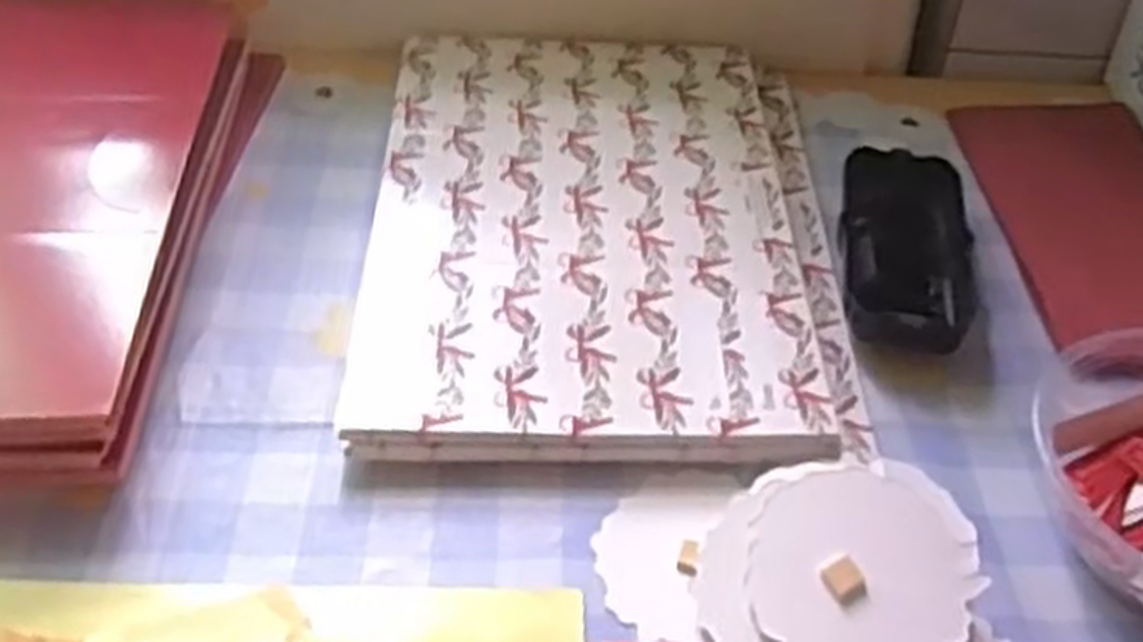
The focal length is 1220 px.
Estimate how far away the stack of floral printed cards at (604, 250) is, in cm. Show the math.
Opposite edges: (335, 410), (867, 414)
Physical size: about 22.9 cm
Size in pixels = sqrt((867 - 335)^2 + (414 - 410)^2) = 532 px
Depth = focal length * physical size / size in pixels = 1220 * 22.9 / 532 = 52.5 cm
